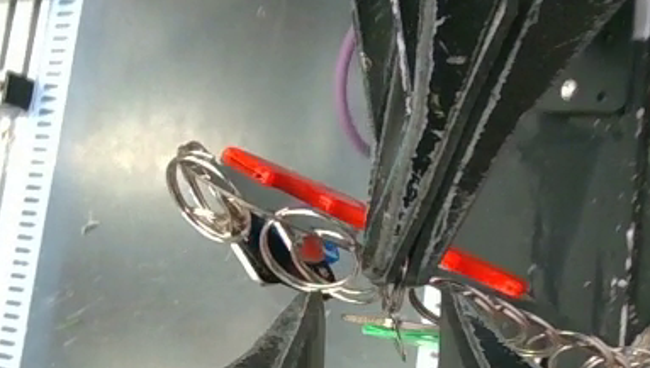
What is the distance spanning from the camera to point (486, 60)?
0.121m

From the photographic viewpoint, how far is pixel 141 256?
58.2 cm

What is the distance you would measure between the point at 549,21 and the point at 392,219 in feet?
0.153

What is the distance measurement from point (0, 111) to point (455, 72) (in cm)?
62.2

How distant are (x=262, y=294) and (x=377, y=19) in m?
0.392

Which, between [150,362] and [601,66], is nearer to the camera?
[601,66]

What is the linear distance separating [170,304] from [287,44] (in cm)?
21.6

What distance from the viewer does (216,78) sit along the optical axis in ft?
1.921

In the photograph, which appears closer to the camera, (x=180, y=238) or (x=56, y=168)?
(x=180, y=238)

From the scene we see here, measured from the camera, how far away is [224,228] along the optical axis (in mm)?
184

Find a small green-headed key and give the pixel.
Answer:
(401,331)

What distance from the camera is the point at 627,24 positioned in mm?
453

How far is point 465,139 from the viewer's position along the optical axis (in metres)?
0.130

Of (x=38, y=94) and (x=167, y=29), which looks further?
(x=38, y=94)

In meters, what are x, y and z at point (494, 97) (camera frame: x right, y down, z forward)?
(0.029, -0.015, 0.125)

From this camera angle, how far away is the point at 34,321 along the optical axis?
24.22 inches

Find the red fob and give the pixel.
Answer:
(280,178)

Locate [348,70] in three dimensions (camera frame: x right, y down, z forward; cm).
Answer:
(1.9, -8.2, 53.8)

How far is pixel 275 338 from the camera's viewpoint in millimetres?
118
